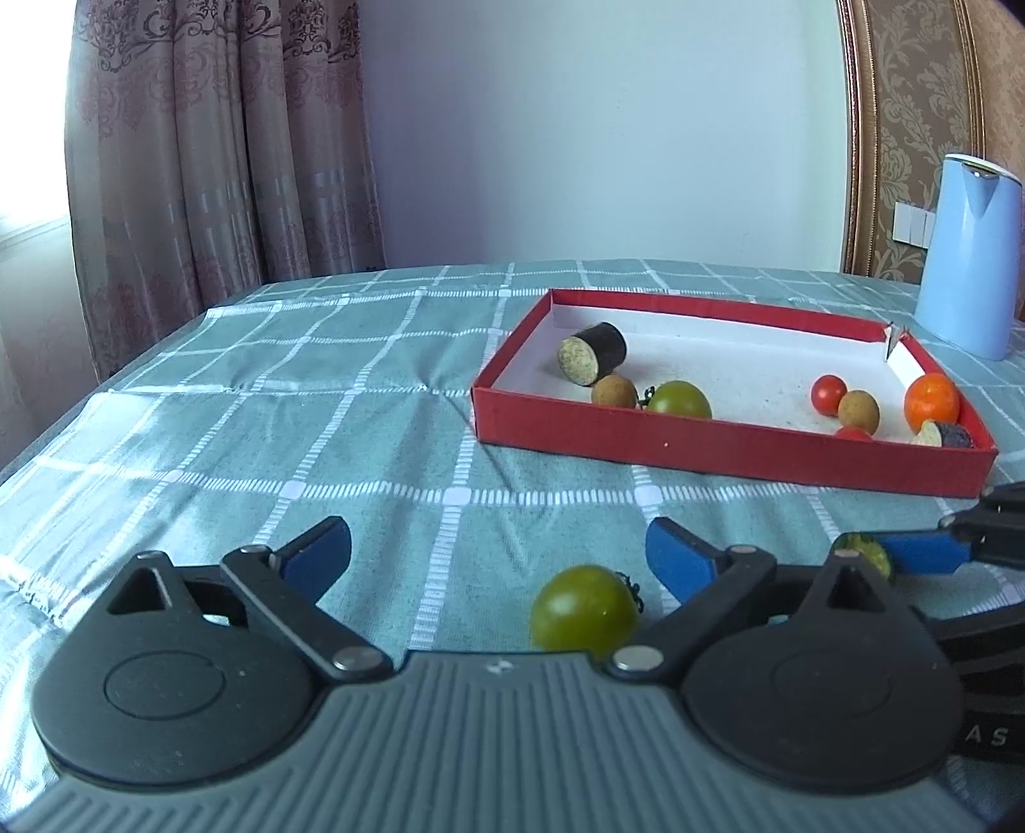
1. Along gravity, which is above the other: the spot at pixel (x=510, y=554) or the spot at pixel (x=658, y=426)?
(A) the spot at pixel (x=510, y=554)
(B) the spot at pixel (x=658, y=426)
B
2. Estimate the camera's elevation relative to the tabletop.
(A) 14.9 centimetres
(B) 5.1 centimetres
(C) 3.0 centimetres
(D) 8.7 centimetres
A
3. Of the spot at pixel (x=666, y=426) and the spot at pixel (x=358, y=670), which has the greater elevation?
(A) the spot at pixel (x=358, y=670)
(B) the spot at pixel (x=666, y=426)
A
